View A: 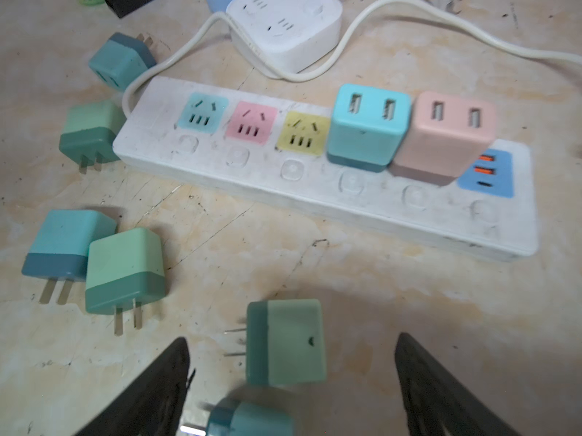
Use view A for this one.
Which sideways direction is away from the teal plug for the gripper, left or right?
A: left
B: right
B
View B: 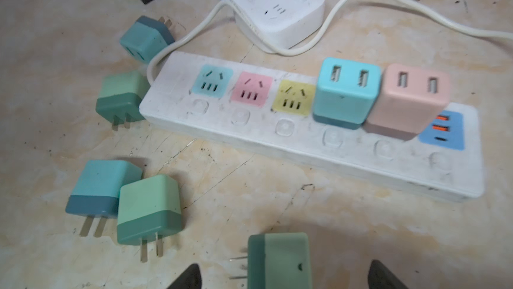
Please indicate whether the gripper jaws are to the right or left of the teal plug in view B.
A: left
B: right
B
